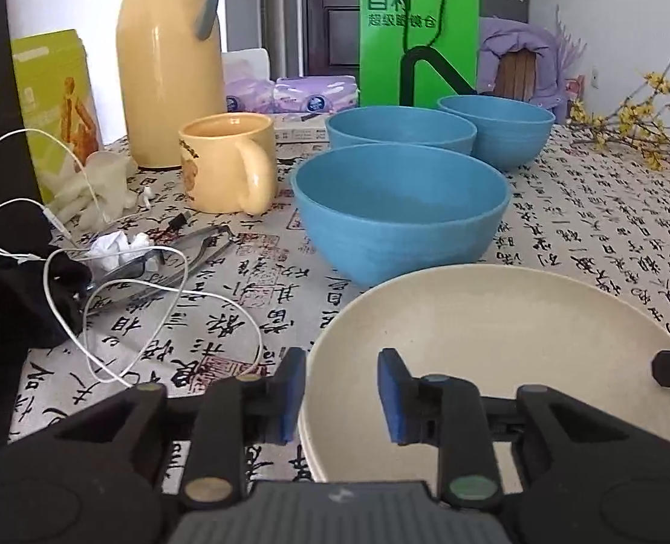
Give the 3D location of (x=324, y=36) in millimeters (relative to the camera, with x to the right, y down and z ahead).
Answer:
(-121, -2512, 4370)

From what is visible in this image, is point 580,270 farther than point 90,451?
Yes

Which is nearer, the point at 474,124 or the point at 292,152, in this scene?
the point at 474,124

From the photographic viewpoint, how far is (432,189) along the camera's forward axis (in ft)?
1.17

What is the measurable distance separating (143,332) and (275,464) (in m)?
0.13

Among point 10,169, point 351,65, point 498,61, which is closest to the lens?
point 10,169

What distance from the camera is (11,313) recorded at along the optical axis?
0.23 meters

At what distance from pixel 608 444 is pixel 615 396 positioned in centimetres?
17.0

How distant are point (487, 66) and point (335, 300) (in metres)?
1.12

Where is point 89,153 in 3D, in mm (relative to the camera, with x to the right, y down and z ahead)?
(-313, -147, 501)

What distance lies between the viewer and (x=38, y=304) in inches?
9.44

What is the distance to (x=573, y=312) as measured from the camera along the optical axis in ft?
0.76

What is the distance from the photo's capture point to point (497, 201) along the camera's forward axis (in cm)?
29.2

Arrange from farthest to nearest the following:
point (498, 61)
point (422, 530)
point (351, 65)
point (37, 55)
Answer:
point (351, 65)
point (498, 61)
point (37, 55)
point (422, 530)

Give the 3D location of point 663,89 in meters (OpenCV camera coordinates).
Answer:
(0.488, -0.263, 0.498)

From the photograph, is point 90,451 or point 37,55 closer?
point 90,451

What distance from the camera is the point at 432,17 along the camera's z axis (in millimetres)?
550

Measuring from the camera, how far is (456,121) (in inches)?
17.49

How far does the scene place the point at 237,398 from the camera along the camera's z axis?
89 mm

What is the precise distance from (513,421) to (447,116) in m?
0.43

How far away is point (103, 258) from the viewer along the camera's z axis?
296mm

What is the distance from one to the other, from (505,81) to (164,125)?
3.326ft

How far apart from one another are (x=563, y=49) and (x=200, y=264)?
2447 mm
